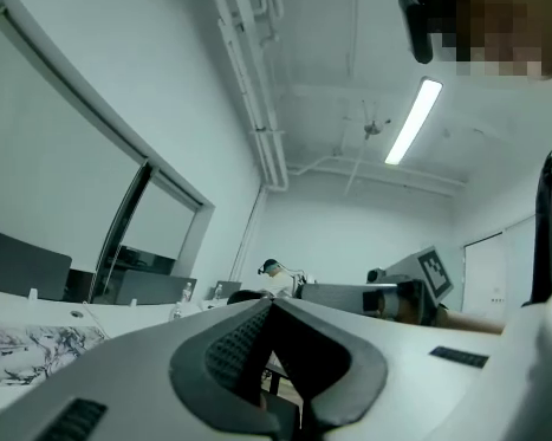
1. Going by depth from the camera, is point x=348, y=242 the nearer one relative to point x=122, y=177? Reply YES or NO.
NO
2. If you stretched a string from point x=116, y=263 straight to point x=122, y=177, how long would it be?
approximately 0.64 meters
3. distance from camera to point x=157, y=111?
approximately 0.89 meters
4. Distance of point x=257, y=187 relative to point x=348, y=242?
approximately 1.78 meters
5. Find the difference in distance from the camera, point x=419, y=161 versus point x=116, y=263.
approximately 1.52 meters
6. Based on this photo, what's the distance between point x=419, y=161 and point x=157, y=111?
approximately 3.65 meters
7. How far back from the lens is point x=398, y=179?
approximately 2.91 meters
